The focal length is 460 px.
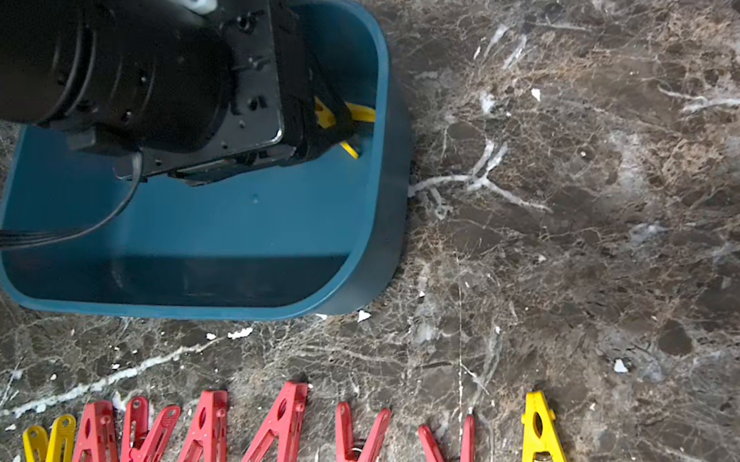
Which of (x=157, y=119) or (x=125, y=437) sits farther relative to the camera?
(x=125, y=437)

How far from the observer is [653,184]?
0.23 m

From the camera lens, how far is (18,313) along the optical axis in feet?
1.34

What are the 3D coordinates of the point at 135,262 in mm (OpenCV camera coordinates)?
(-158, 23, 368)

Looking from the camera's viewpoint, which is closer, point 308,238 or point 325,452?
point 325,452

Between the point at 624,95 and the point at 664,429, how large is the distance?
17.3cm

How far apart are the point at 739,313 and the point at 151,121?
10.68 inches

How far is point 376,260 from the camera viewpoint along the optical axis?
0.24 m

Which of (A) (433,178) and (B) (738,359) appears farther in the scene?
(A) (433,178)

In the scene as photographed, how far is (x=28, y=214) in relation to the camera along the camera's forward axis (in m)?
0.34

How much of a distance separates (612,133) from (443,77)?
114mm

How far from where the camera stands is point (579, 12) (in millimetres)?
274

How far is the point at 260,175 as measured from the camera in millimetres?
341

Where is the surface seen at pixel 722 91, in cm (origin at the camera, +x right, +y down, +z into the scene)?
(19.3, -7.3, 22.3)

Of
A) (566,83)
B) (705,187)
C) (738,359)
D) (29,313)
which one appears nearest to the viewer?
(738,359)

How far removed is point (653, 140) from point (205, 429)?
305 mm

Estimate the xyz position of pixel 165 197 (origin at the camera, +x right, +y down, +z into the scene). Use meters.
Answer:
(-0.139, -0.020, 0.372)

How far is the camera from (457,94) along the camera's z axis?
295 millimetres

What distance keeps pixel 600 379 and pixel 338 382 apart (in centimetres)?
15.0

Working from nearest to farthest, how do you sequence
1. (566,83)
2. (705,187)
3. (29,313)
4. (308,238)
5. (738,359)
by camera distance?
(738,359) < (705,187) < (566,83) < (308,238) < (29,313)

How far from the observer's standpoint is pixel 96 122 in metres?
0.19

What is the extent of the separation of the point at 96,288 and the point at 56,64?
22.1cm

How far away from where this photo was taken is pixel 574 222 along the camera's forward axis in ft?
0.79
